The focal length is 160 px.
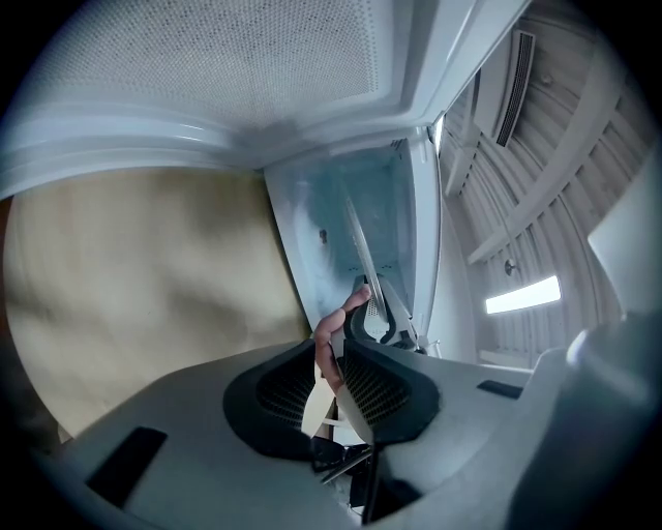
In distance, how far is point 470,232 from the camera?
256.6 centimetres

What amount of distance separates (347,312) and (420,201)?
165mm

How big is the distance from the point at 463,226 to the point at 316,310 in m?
3.769

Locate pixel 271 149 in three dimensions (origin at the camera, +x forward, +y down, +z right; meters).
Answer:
(0.149, -0.134, -0.069)

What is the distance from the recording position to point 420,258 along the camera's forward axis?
209 mm

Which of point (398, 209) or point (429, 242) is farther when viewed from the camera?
point (398, 209)

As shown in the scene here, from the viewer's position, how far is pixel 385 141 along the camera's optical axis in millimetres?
159

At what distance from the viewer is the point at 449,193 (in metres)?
2.850

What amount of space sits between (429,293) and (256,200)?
31.3 centimetres

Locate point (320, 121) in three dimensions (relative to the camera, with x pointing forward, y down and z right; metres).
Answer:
(0.117, -0.136, -0.011)

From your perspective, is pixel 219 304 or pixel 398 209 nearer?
pixel 219 304

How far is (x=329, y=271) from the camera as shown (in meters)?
0.405

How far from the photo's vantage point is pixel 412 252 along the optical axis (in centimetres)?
22.0

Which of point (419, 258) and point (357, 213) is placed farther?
point (357, 213)

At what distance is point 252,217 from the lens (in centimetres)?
21.7

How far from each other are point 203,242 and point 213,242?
0.54 inches

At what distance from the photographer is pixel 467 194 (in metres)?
2.504
